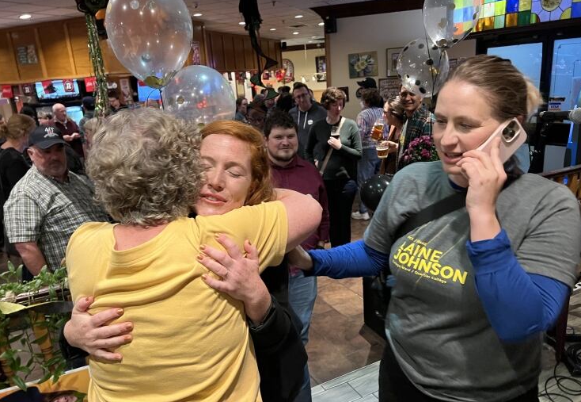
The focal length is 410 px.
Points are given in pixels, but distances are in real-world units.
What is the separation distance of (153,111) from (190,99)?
5.54 ft

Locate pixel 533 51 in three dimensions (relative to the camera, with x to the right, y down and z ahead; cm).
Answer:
(345, -212, 581)

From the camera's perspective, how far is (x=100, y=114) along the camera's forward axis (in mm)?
2221

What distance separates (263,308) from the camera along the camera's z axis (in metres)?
0.93

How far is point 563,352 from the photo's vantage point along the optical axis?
2561mm

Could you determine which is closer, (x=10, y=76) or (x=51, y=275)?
(x=51, y=275)

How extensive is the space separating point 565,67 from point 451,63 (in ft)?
6.08

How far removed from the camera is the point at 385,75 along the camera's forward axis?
8037 millimetres

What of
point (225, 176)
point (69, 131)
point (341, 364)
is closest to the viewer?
point (225, 176)

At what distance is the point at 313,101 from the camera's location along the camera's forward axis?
4.77 meters

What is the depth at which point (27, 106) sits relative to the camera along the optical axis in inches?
270

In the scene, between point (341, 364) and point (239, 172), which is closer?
point (239, 172)

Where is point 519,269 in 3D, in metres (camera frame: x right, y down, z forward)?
(0.46, 0.14, 0.82)

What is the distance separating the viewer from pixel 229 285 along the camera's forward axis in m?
0.84

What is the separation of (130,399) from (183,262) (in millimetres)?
312

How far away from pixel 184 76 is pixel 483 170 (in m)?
2.17

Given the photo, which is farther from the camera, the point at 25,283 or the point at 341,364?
the point at 341,364

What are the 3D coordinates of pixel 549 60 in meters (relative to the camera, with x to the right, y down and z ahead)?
(3.57, -1.93, 5.65)

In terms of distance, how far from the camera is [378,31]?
783 centimetres

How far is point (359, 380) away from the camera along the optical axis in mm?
2535

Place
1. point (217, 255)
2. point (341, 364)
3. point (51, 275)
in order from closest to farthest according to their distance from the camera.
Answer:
point (217, 255), point (51, 275), point (341, 364)

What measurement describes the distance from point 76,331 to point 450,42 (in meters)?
3.35

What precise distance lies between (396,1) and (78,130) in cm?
588
